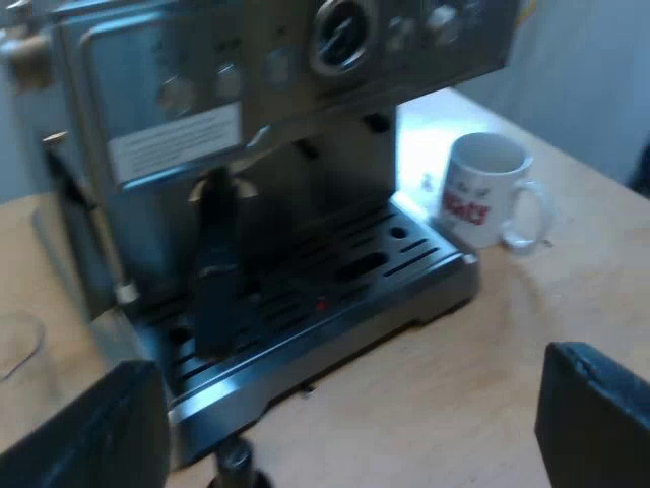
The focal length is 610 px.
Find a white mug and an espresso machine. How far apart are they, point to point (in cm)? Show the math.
White mug: pixel (485, 182), depth ≈ 59.1 cm
Espresso machine: pixel (231, 234), depth ≈ 34.9 cm
Gap across the image ≈ 21.2 cm
Depth gap = 59.1 - 34.9 = 24.2 cm
Distance = sqrt(gap across the image^2 + depth gap^2) = sqrt(21.2^2 + 24.2^2) = 32.2 cm
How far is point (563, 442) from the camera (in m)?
0.110
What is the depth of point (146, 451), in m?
0.107
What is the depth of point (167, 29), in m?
0.287
